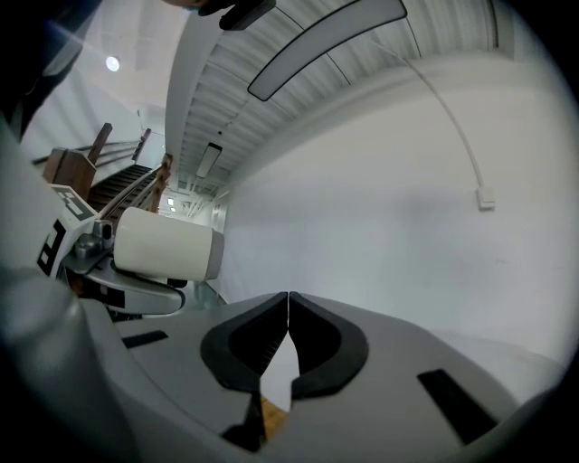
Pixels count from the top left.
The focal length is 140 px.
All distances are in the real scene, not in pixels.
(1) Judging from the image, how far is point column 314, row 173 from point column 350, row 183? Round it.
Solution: The actual distance between point column 314, row 173 and point column 350, row 183 is close to 0.31 m.
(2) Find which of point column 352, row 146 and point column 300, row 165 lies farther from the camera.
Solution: From the camera's viewpoint, the farther of point column 352, row 146 and point column 300, row 165 is point column 300, row 165.
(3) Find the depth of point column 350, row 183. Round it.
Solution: Point column 350, row 183 lies at roughly 0.73 m from the camera.
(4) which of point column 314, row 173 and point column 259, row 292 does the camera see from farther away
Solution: Between point column 314, row 173 and point column 259, row 292, the greater distance from the camera belongs to point column 259, row 292.
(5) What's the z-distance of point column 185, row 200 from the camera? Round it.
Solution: The picture puts point column 185, row 200 at a depth of 3.93 m.
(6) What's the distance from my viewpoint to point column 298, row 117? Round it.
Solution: In this image, the depth of point column 298, row 117 is roughly 1.25 m.
